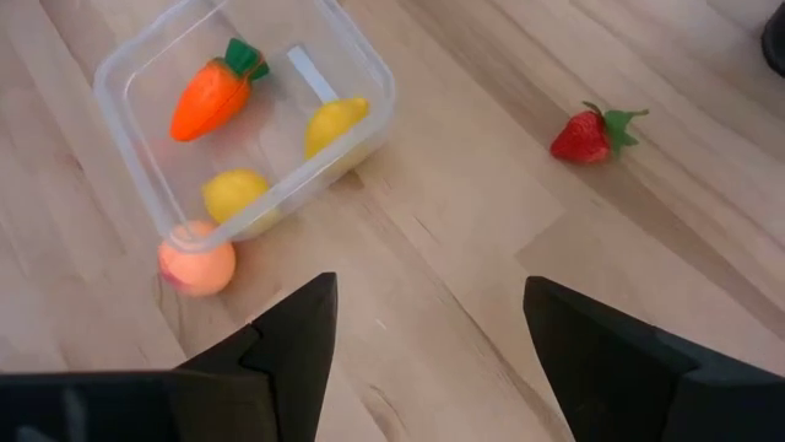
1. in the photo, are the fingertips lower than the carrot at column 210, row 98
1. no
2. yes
2. yes
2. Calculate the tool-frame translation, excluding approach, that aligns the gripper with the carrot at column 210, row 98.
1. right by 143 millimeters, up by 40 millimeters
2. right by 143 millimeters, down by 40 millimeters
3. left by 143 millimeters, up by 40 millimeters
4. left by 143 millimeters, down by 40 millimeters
3. left by 143 millimeters, up by 40 millimeters
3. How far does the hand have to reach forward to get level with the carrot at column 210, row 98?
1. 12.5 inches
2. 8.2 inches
2. 8.2 inches
